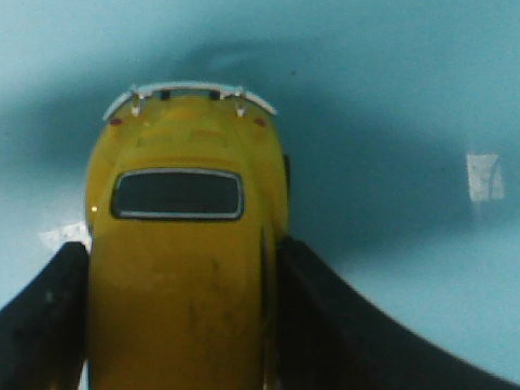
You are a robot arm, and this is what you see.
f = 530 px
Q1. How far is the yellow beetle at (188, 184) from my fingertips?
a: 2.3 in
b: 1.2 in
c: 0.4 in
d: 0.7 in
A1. b: 1.2 in

